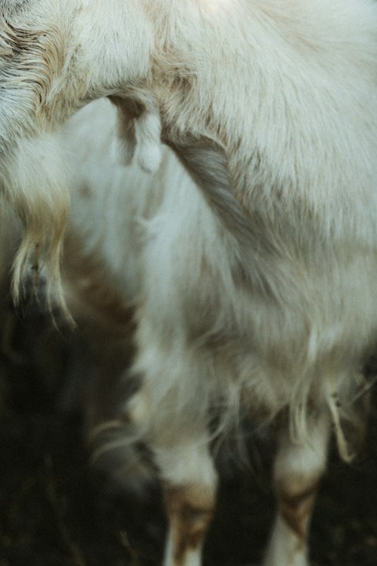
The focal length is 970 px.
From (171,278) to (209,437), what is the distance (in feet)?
1.70

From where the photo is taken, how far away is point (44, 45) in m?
2.02

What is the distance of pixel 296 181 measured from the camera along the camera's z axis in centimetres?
237

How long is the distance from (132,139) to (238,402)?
858mm

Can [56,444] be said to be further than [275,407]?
Yes

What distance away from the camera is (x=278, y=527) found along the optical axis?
3097 millimetres

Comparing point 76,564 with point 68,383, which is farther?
point 68,383

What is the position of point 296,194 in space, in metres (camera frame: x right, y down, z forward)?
(0.26, -0.22, 2.38)

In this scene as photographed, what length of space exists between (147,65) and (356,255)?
78cm

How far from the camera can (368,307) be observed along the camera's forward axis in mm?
2633

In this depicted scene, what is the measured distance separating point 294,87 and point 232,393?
887 mm

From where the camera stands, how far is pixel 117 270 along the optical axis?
314cm

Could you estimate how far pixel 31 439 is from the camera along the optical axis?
458 centimetres

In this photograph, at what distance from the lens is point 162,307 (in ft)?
9.03

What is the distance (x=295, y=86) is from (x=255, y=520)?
1917 millimetres

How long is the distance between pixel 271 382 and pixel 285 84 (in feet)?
2.73

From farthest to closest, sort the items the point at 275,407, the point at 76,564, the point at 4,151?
the point at 76,564 > the point at 275,407 > the point at 4,151

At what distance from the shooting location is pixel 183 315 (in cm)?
269

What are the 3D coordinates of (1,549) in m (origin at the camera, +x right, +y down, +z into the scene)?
(-0.66, 0.93, 3.49)

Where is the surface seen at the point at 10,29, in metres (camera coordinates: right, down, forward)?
(-0.38, -0.54, 1.99)

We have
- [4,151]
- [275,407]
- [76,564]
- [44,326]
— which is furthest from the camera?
[44,326]

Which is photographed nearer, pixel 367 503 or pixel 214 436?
pixel 214 436

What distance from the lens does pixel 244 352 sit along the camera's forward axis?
2.68 metres
